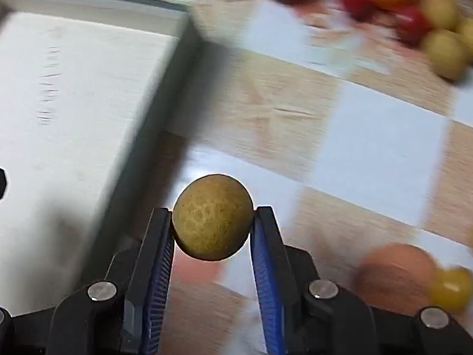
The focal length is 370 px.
Which side of the frame should the arm head for if it wants to touch the tray at x=73, y=88: right or left?
[1] right
[2] left
=> 2
Would pulling the tray at x=73, y=88 to the right bring it closer to the centre of the photo?
[1] no
[2] yes
=> 2
